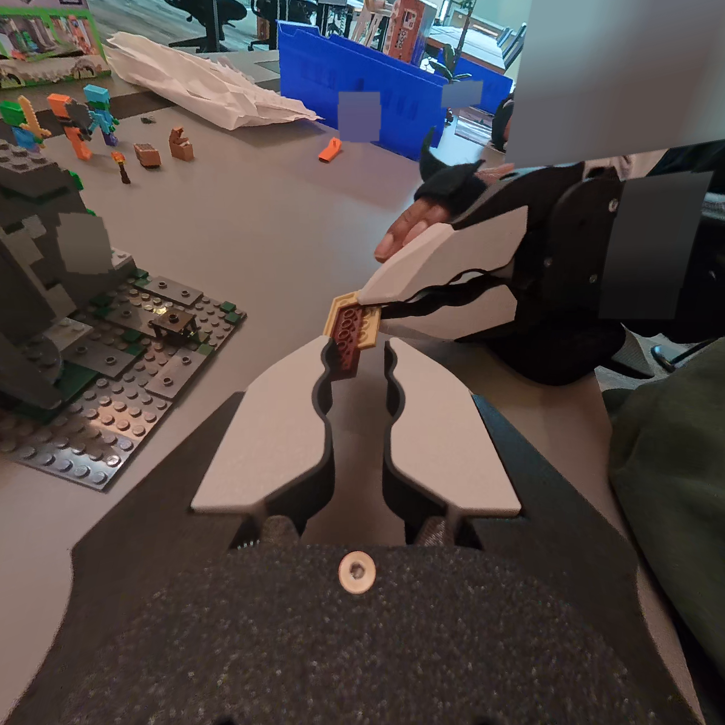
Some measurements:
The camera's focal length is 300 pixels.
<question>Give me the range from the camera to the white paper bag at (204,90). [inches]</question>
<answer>15.9</answer>
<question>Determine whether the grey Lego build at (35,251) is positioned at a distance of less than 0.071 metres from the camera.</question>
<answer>nope</answer>
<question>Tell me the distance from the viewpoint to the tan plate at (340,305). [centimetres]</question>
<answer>16.2</answer>
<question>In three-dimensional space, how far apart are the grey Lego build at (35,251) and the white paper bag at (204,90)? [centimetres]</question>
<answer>40.1</answer>
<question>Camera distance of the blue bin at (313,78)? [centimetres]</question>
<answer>49.2</answer>
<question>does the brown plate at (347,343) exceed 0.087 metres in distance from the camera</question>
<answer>yep</answer>
